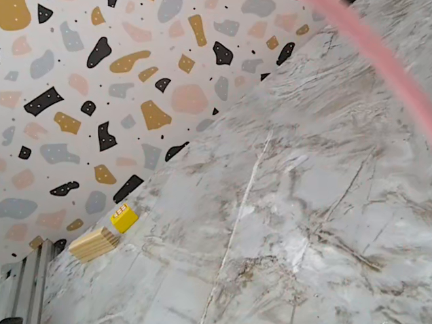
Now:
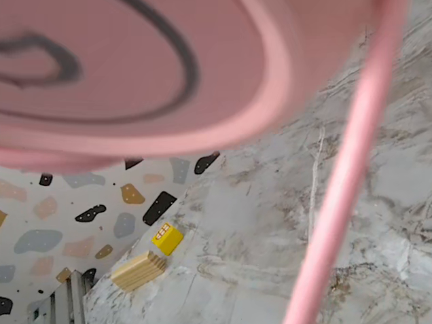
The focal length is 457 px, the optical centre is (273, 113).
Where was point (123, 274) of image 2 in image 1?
[79, 245]
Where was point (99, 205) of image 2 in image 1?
[73, 182]
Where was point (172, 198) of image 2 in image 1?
[140, 181]
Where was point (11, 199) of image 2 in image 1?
out of view
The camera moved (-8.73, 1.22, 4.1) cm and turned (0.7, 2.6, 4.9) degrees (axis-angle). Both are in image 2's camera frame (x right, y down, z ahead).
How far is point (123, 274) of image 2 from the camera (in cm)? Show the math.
Match in image 1: (79, 245)
Lens distortion: small, but non-square pixels can throw off triangulation
Depth ≈ 54.9 cm
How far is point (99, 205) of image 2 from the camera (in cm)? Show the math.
Match in image 1: (73, 182)
Lens distortion: small, but non-square pixels can throw off triangulation
Depth ≈ 68.8 cm
